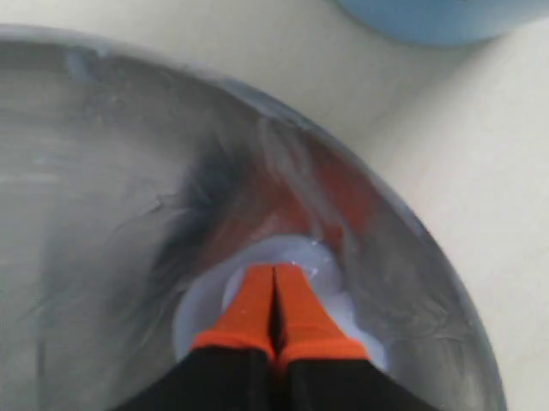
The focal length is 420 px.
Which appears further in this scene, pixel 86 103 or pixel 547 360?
pixel 547 360

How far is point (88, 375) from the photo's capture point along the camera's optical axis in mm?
122

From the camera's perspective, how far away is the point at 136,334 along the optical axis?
12.3 cm

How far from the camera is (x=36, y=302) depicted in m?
0.12

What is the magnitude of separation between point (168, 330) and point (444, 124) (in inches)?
4.02

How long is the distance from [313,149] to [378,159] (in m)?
0.02

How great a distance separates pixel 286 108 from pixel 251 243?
4.1cm

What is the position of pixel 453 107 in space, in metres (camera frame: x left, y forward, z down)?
(-0.054, 0.127, -0.024)

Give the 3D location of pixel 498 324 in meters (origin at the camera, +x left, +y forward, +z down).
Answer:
(-0.072, 0.137, 0.045)

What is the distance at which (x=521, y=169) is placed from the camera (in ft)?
0.43

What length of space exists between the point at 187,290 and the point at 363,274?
0.172ft

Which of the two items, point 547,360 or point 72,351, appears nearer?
point 72,351

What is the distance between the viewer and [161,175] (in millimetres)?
118

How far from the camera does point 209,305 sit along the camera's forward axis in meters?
0.12

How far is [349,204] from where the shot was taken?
0.399 feet

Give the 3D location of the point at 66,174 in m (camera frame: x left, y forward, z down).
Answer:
(0.055, 0.114, -0.003)

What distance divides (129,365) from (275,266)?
5.2cm

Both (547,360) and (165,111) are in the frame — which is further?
(547,360)

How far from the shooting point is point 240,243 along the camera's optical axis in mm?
123

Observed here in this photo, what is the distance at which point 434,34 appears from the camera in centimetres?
11.1

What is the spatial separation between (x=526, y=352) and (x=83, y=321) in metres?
0.14
